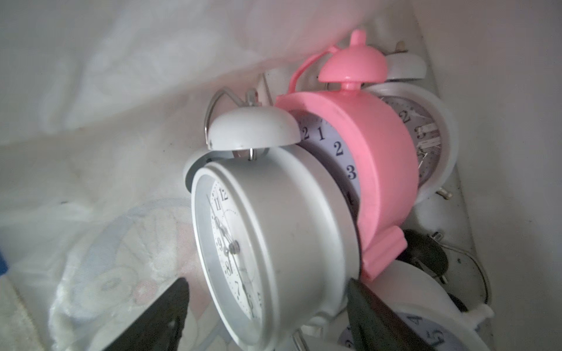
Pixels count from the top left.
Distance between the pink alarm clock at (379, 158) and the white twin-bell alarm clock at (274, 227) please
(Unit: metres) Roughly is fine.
Somewhere around 0.06 m.
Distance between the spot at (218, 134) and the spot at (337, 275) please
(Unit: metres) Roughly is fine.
Somewhere around 0.08 m.
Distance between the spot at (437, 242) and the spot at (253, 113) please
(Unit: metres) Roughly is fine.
Somewhere around 0.20 m.
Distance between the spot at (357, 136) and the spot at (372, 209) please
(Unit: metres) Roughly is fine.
Somewhere around 0.03 m.
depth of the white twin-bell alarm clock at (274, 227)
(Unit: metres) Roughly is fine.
It's roughly 0.08 m from the lens.
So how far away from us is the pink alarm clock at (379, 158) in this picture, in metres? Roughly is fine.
The depth is 0.09 m.
